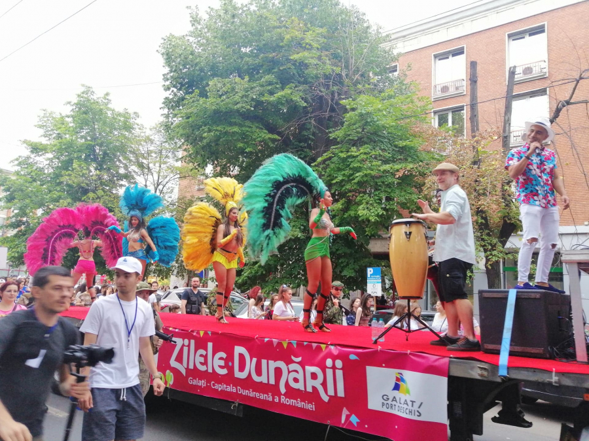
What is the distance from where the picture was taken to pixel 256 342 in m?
4.99

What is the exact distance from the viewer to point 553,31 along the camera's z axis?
1891cm

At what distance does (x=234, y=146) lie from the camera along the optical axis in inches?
624

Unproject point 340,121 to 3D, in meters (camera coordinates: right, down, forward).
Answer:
(1.59, -3.43, 16.94)

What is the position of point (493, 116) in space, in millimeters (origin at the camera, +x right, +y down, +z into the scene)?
(7942, -4147, 19594)

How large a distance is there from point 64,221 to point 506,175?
38.3ft

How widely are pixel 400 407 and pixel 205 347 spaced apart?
8.11 feet

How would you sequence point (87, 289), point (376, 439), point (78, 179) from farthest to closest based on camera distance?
point (78, 179) → point (87, 289) → point (376, 439)

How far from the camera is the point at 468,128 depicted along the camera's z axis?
804 inches

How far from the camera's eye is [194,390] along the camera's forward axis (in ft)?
18.3

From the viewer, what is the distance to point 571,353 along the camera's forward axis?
381 centimetres

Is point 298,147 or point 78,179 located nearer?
point 298,147

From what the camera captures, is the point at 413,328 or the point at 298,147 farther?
the point at 298,147

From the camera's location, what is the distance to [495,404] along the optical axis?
4.28 m

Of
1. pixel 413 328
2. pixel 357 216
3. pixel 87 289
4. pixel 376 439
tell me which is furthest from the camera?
pixel 357 216

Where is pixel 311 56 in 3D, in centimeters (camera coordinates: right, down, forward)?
(56, -527, 1577)

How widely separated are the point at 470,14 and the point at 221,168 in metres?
12.7

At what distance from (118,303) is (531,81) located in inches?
784

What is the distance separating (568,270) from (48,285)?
12.0ft

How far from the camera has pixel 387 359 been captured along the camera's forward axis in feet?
13.1

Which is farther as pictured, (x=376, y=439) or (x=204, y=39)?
(x=204, y=39)

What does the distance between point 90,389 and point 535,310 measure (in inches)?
132

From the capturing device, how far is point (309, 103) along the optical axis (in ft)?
55.8
